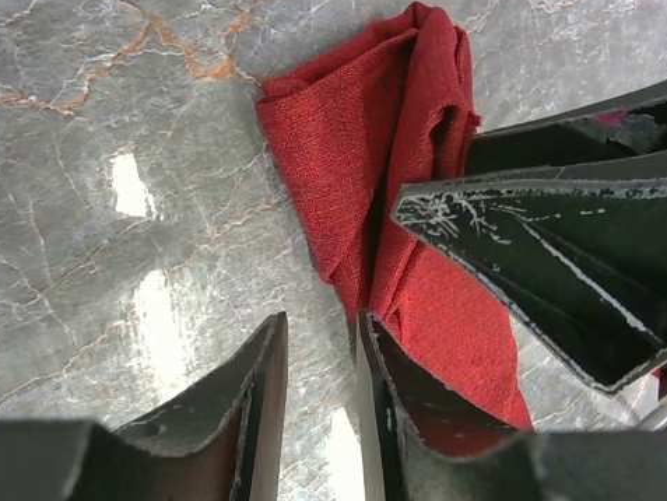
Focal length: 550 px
- quick q: the spot at pixel (91, 151) under 30 cm from the cam?
A: No
B: Yes
- B: Yes
- How much further away from here is the spot at pixel (196, 70) than the spot at pixel (249, 367)?
A: 7.0 cm
B: 13.9 cm
- A: 7.0 cm
- Measured from the camera, is the spot at pixel (281, 357) farther than the spot at pixel (256, 433)?
A: No
B: Yes
- B: Yes
- Judging from the image, how far is the spot at pixel (316, 168) from the spot at pixel (281, 357)?
A: 3.5 cm
B: 7.6 cm
- B: 7.6 cm
- please estimate depth for the spot at pixel (316, 168)
A: 10.4 cm
B: 18.5 cm
- B: 18.5 cm
